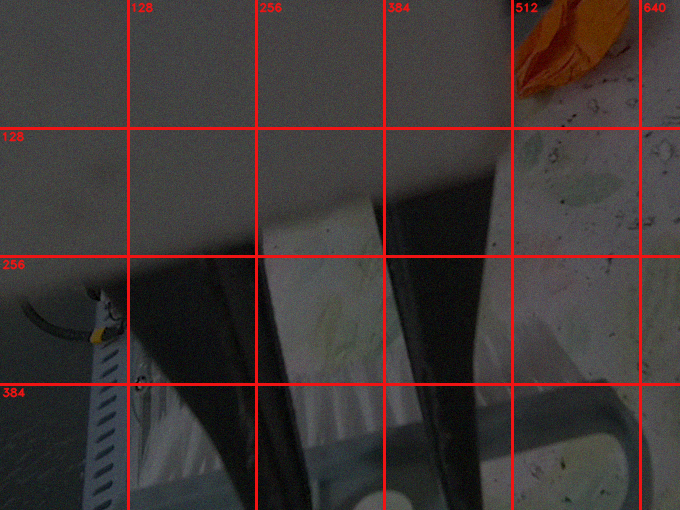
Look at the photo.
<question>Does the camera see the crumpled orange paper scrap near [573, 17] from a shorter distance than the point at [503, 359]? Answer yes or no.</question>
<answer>no</answer>
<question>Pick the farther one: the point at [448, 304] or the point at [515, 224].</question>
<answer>the point at [515, 224]</answer>
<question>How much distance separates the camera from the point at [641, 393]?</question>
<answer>288 millimetres</answer>
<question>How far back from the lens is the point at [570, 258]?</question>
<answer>332 millimetres</answer>
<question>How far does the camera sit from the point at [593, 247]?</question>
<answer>326 millimetres</answer>
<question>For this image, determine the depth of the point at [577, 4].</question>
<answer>366 millimetres</answer>
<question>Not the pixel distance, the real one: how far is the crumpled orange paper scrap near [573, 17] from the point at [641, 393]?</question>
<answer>189 millimetres</answer>
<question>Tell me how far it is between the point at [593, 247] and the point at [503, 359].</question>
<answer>182 millimetres</answer>
